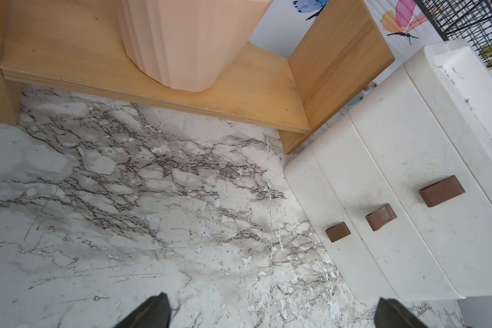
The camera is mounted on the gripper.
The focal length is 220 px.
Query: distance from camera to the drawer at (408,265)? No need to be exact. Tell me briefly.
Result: Roughly 272 millimeters.
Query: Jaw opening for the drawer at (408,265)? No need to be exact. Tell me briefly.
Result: Roughly 70 millimeters.
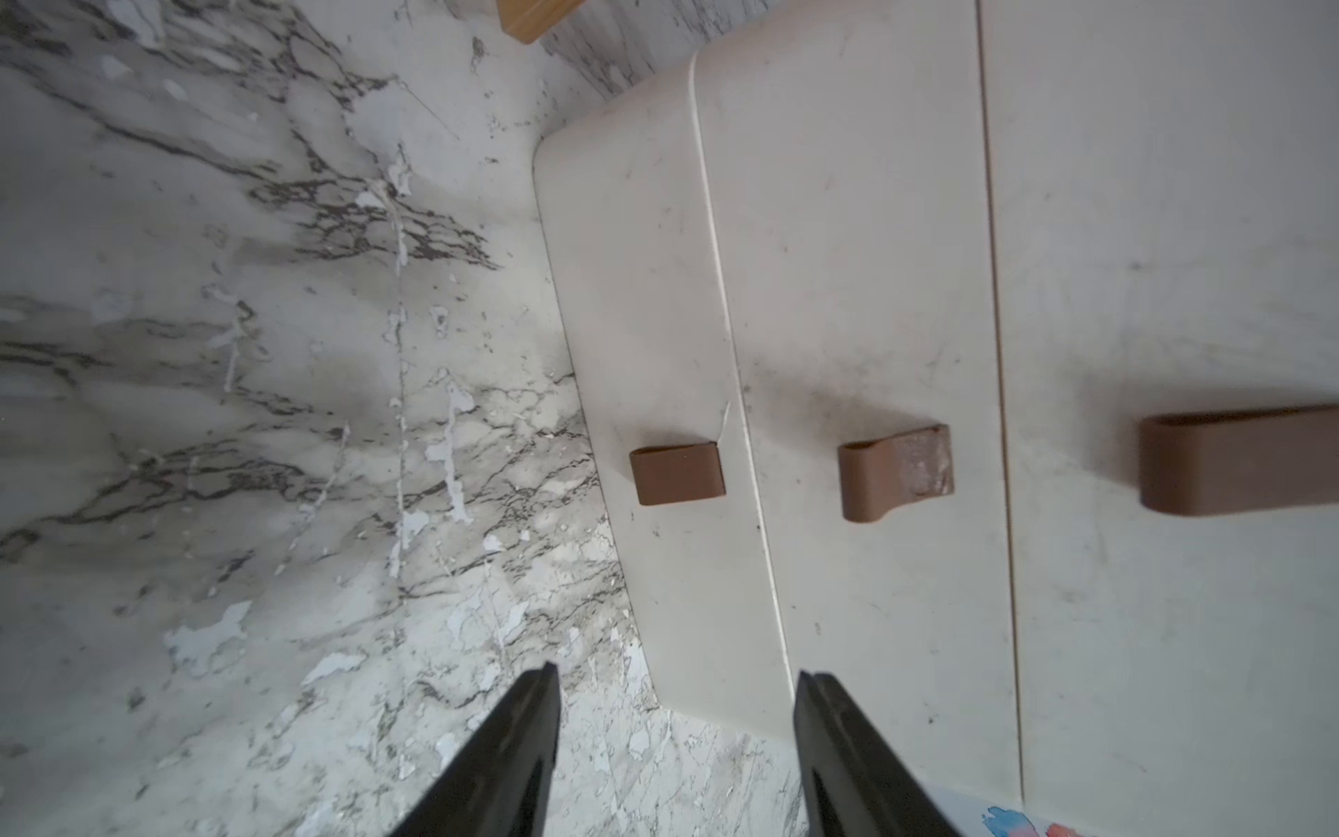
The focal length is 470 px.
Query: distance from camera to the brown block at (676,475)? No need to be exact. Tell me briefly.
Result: Roughly 185 millimeters.
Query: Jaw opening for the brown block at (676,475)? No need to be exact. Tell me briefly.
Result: Roughly 21 millimeters.
